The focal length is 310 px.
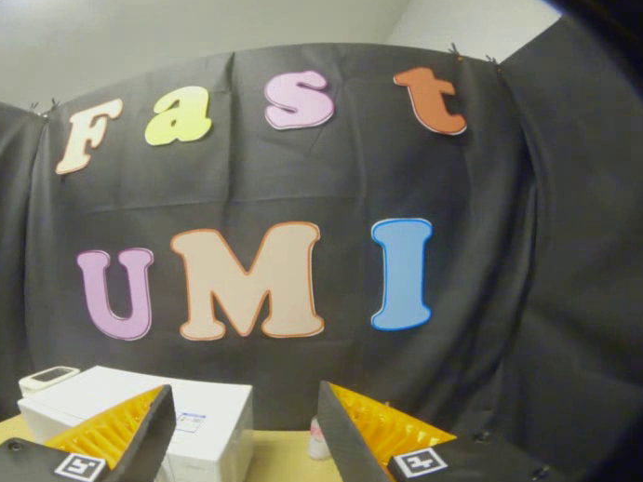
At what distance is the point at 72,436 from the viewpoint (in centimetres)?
5.6

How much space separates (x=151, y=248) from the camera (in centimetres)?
69.6

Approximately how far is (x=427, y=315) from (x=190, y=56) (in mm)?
1180

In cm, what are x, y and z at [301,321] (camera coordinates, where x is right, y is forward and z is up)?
(-4.4, 69.1, -21.9)

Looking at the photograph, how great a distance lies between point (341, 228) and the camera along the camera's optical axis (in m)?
0.712

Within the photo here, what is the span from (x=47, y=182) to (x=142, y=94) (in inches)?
20.27

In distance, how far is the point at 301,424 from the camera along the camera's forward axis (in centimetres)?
66.9

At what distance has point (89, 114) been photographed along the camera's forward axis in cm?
74.3

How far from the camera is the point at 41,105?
2.387ft

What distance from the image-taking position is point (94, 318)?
2.234 ft

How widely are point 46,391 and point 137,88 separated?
42.07 inches

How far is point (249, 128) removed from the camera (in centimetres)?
74.0

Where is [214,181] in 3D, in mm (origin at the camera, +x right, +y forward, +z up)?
(-267, 713, 177)

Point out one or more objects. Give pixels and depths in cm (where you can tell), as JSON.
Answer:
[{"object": "small bottle", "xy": [316, 439]}, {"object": "microwave oven", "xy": [197, 444], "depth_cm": 31.0}]

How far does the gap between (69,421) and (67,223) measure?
29.06 inches
